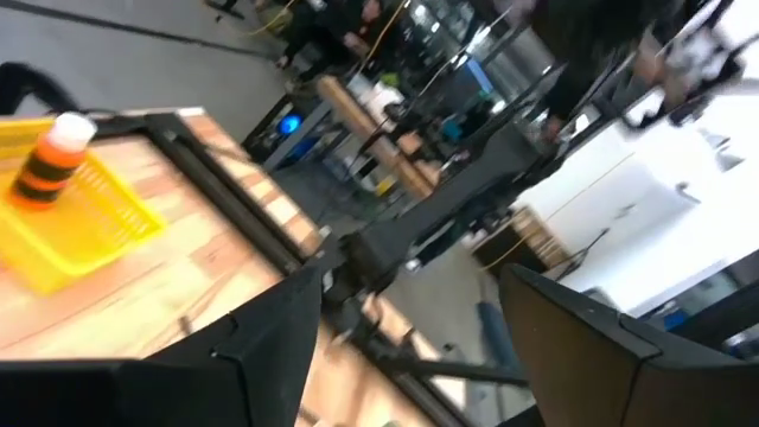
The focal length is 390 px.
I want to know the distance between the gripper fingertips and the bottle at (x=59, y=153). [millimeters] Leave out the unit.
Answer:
372
